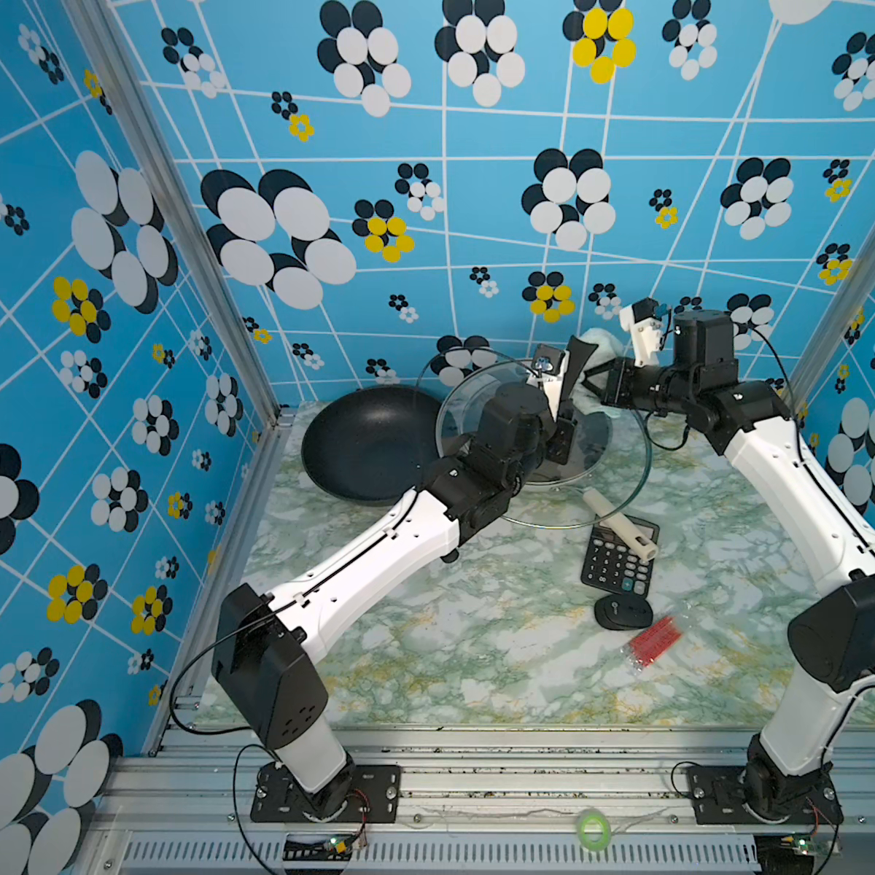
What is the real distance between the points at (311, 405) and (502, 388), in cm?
80.9
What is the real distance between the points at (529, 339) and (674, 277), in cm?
30.6
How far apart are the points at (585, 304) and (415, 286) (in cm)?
33.4
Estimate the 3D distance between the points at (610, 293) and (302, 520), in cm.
74.9
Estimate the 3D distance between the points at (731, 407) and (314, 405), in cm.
95.3
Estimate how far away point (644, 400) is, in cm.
69.7
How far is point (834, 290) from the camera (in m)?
1.021
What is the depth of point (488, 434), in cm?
54.3
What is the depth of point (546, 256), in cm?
98.8
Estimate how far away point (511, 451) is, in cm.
56.4
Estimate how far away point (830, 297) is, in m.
1.041
